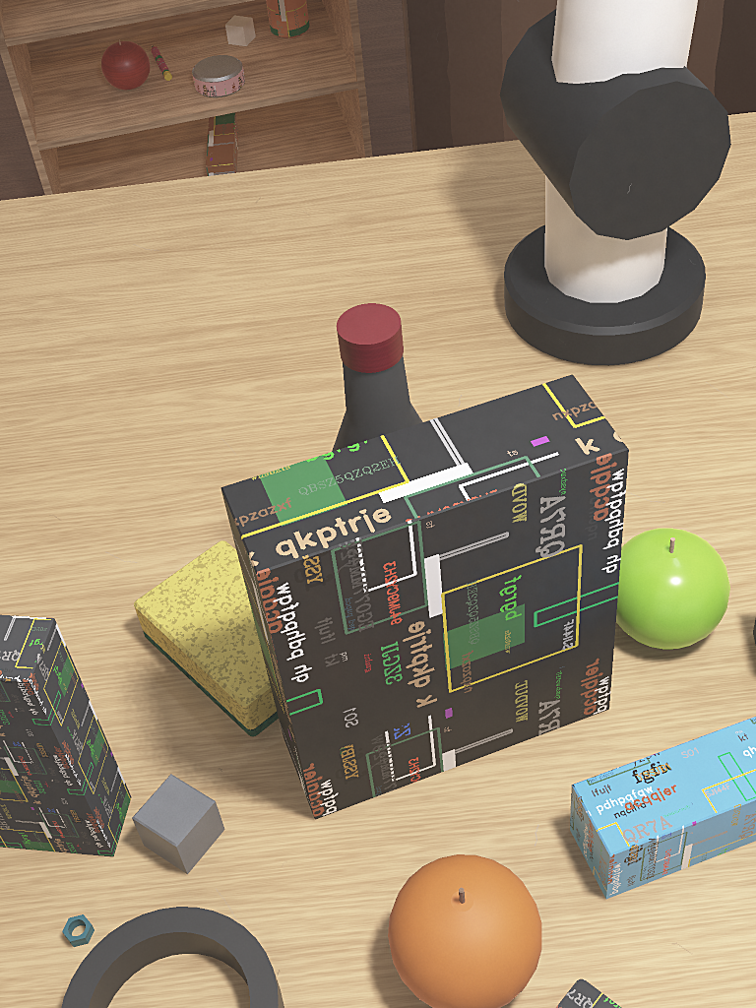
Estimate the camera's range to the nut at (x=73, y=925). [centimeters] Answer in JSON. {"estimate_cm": 65.7}
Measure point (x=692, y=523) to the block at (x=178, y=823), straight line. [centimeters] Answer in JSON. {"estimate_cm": 36.2}
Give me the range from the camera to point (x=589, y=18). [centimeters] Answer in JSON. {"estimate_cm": 76.8}
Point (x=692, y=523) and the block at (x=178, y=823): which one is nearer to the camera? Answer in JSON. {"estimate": "block at (x=178, y=823)"}
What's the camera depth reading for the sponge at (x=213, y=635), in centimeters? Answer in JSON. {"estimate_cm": 73.9}
